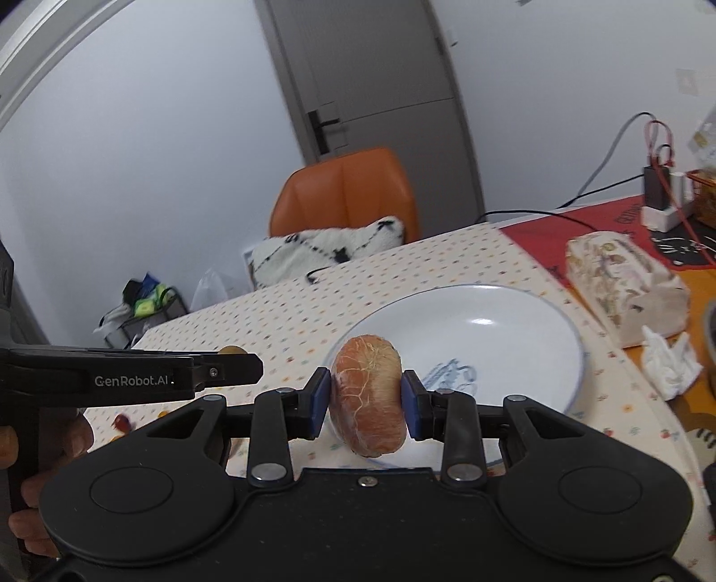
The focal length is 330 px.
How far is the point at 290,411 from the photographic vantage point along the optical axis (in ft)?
0.319

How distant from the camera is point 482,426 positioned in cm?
8.8

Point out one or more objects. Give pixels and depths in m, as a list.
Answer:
- peeled pomelo segment [368, 401]: 0.121 m

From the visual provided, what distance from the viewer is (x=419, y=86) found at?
58.31 inches

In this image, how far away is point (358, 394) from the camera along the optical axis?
0.405 ft

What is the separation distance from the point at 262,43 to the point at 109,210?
4.414 feet

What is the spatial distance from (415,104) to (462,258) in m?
1.414

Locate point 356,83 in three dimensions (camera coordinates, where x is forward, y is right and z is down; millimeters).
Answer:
(1452, -58, -1079)

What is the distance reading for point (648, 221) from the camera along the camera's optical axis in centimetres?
39.0

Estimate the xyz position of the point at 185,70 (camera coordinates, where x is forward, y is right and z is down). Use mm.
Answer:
(1313, -989, -1224)

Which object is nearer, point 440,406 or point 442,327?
point 440,406

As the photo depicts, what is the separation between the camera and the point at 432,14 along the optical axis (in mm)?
1288

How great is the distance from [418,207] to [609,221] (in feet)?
4.492

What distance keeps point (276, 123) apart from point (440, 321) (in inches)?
63.07

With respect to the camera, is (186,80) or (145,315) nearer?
(186,80)

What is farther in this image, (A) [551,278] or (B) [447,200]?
(B) [447,200]

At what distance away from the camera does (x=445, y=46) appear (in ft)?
4.508

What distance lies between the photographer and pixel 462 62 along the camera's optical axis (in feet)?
4.284
